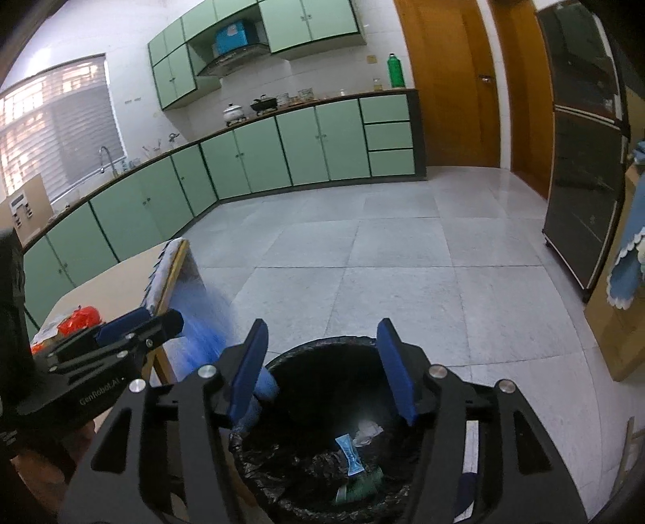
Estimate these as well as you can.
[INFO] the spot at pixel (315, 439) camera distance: 42 centimetres
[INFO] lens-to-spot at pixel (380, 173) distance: 181 centimetres
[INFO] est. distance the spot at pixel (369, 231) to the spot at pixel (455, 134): 151 centimetres
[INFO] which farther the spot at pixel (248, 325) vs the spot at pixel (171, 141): the spot at pixel (171, 141)
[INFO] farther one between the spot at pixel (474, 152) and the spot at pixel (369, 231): the spot at pixel (474, 152)
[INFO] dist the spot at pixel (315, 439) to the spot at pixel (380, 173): 182 centimetres
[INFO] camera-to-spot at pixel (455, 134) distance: 182 centimetres
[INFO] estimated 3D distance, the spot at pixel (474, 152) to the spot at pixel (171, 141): 315 centimetres
